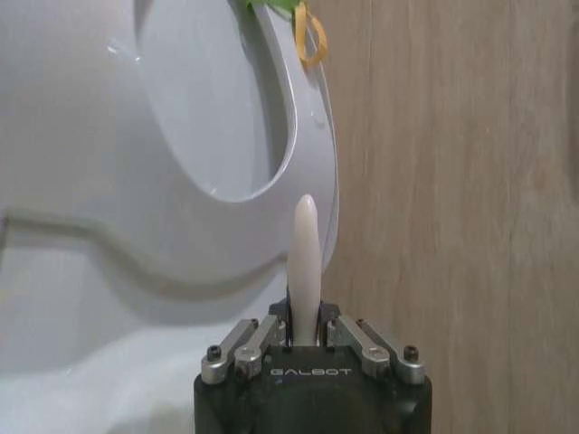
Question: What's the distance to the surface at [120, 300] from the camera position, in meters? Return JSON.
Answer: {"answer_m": 0.272}

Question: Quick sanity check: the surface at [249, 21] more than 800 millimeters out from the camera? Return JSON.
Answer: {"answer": false}

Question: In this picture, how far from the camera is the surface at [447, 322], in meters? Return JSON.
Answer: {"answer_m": 0.567}

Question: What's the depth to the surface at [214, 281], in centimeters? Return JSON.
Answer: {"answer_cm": 33.9}

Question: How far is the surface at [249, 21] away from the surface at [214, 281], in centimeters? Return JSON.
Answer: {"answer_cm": 29.9}

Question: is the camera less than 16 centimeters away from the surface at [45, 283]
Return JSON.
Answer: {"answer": false}

